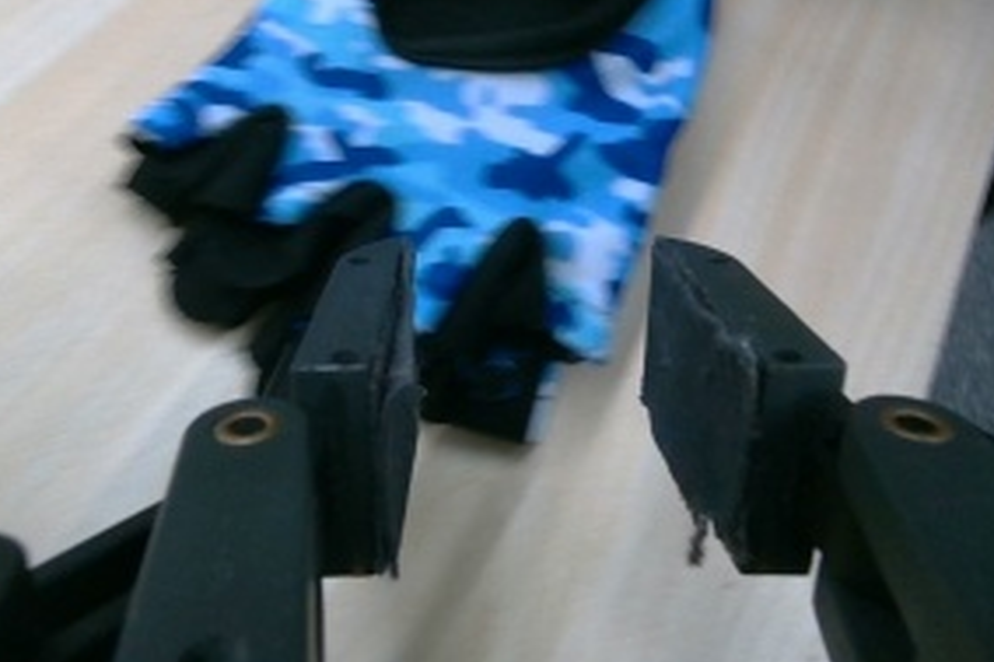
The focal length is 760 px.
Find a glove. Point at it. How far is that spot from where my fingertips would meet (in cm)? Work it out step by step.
Where the fingertips would meet: pixel (537, 295), depth ≈ 11.4 cm
Glove: pixel (502, 124), depth ≈ 14.0 cm
Ahead = object depth − fingertip depth = 14.0 − 11.4 = 2.6 cm
Right of the fingertips ≈ -0.4 cm
Down from the fingertips ≈ -3.0 cm
Total distance = √(ahead² + right² + down²) = √(2.6² + (-0.4)² + (-3.0)²) = 4.0 cm
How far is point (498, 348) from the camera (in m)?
0.13
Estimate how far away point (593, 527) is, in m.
0.13
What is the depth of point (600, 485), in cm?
13.1
